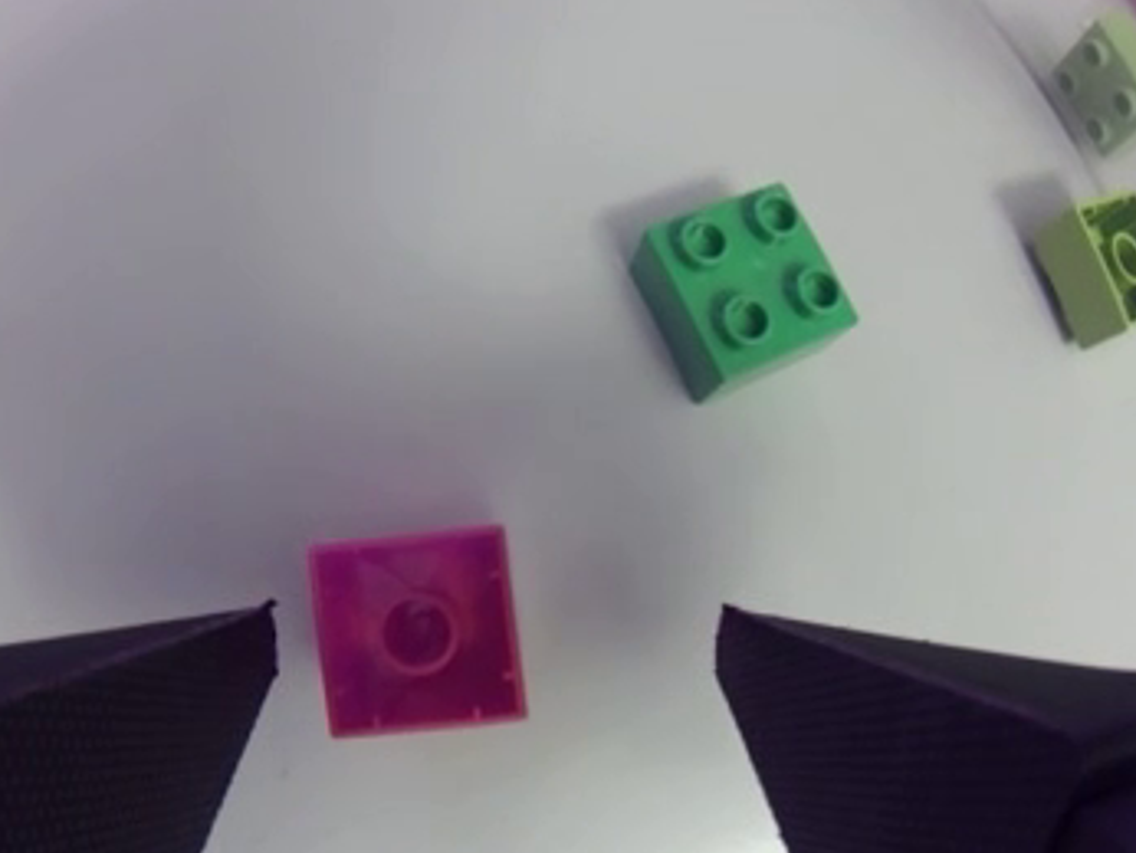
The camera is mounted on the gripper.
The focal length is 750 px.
Coming at the square red plastic duplo brick at x=415, y=592 from the same side as the green brick at x=737, y=277: is that the right or left in the camera image?
Right
If a scanner swept across the photo starting from its left edge, which would it reach first, the green brick at x=737, y=277 or the square red plastic duplo brick at x=415, y=592?
The square red plastic duplo brick
